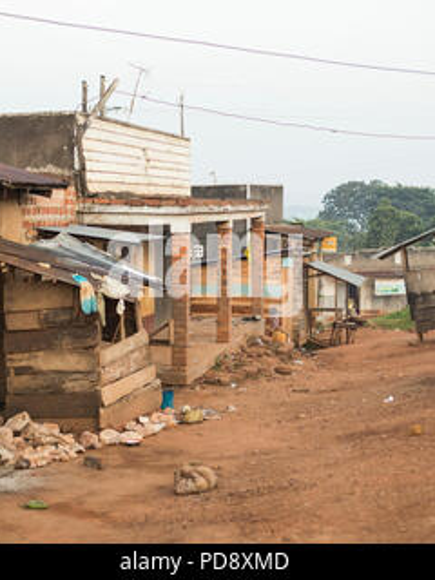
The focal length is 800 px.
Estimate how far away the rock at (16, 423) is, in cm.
974.2
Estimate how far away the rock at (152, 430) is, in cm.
1087.5
